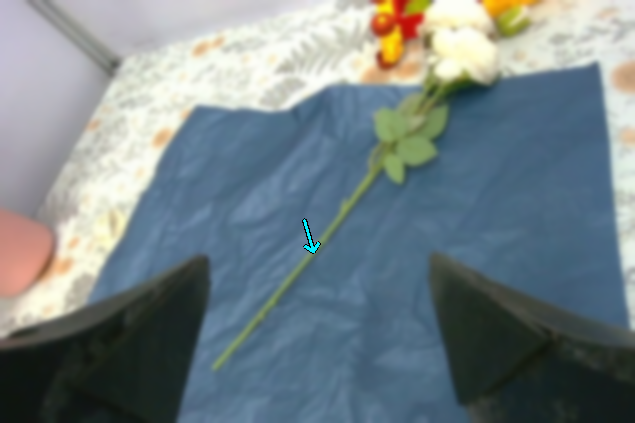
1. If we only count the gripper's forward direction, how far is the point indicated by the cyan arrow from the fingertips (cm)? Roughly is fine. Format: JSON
{"estimate_cm": 14}
